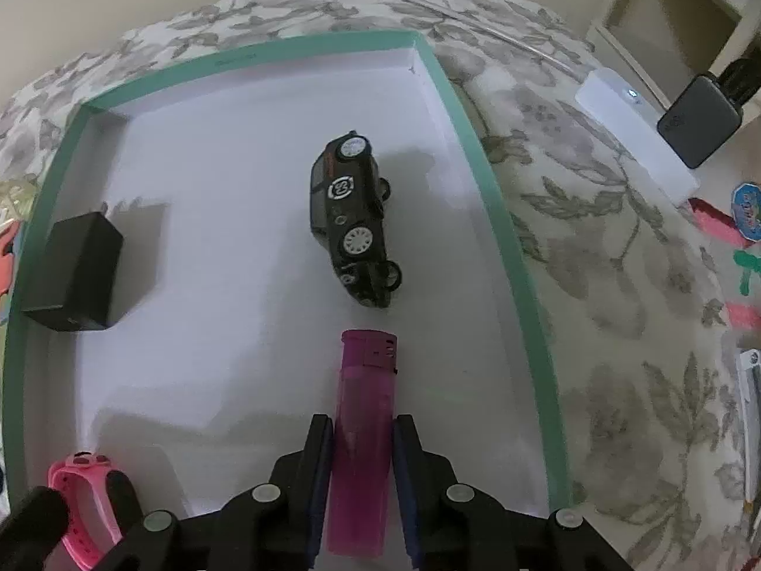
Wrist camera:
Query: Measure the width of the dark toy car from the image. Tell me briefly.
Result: My estimate is 3 centimeters.
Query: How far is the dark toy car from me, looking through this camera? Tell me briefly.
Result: It's 12 centimeters away.
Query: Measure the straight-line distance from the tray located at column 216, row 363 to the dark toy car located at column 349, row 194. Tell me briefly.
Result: It's about 8 centimeters.
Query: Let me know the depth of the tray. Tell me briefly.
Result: Close to 14 centimeters.
